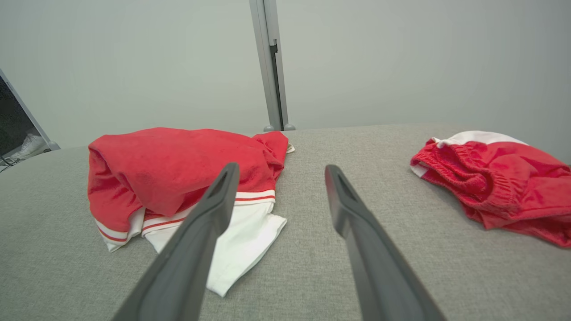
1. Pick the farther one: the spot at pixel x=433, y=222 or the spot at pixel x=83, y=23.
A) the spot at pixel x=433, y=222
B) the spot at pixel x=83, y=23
B
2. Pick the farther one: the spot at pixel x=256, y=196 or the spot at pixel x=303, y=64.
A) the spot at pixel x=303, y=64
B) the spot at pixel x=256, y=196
A
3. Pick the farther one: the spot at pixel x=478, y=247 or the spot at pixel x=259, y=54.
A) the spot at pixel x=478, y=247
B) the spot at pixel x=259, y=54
B
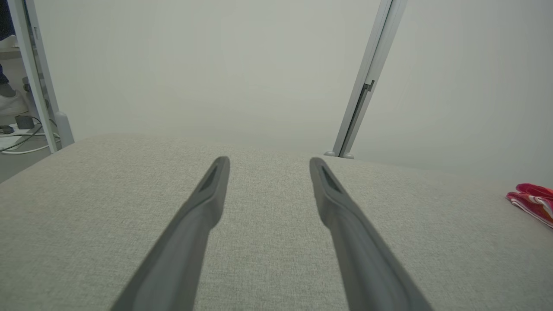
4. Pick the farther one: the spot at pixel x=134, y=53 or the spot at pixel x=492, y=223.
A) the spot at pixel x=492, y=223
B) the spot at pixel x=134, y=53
B
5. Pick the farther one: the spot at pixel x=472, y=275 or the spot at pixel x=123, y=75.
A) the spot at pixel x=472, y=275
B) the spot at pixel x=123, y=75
B
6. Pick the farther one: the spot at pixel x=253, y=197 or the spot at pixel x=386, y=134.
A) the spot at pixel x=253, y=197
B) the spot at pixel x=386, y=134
B
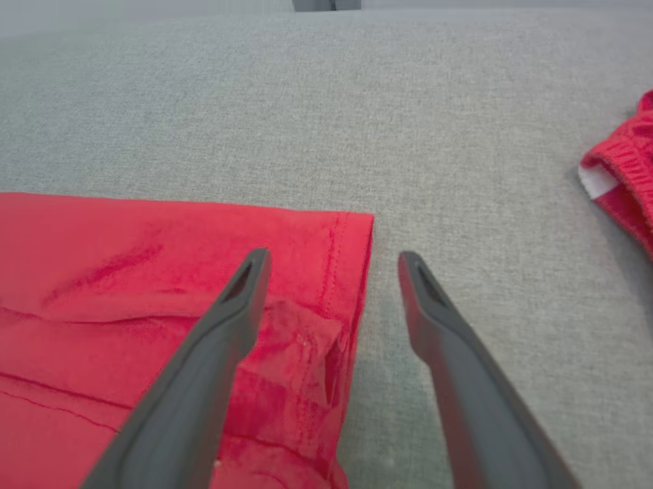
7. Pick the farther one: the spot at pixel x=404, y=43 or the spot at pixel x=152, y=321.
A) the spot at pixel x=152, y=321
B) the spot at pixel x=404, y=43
B
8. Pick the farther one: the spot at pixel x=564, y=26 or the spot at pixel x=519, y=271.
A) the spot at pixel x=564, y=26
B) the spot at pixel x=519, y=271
A
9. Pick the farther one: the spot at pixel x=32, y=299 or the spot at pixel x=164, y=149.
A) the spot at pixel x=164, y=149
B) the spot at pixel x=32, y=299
A
